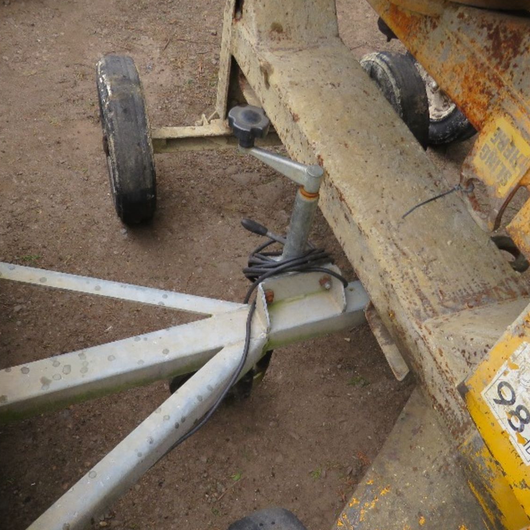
Operator: delta depth the small rubber wheel at <125, 139> vs the spot at <520, 71>? A rough figure will do.
Robot: 2 feet
Operator: Depth of the yellow sling point sticker at <502, 157> from the viewer? A rough figure will do.
Robot: 4 feet
Operator: Estimate the real-world distance between the small rubber wheel at <125, 139> and the yellow sling point sticker at <502, 157>. A rough figure will do.
Robot: 3 feet
